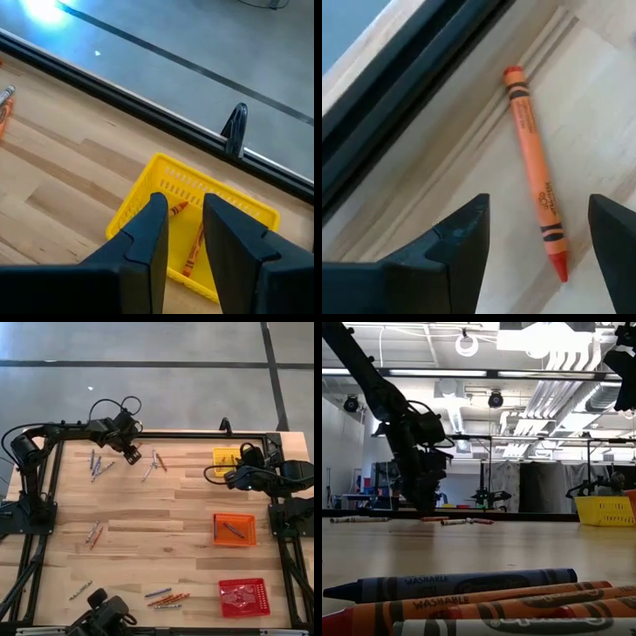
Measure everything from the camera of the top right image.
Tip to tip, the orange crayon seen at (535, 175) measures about 3.6 in.
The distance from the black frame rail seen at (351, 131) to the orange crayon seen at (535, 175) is 2.8 in.
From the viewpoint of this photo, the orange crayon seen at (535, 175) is 4.5 in away.
